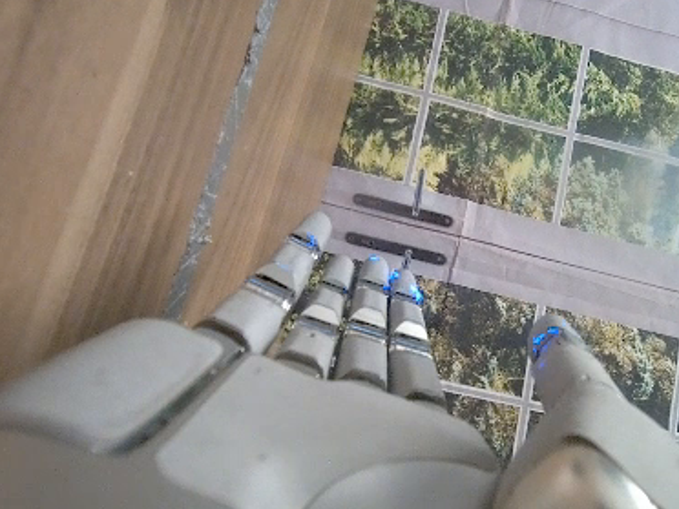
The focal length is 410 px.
(1) What is the direct line distance between pixel [311, 210] and pixel [88, 106] in centimetres?
Solution: That's roughly 31.8 cm.
(2) Measure pixel [473, 316] to pixel [240, 185], straight line. [centimetres]
Solution: I'd say 31.3 cm.
(3) Figure out the depth difference between pixel [311, 210] and the closer pixel [88, 106]
[centimetres]
Solution: 31.4 cm farther.
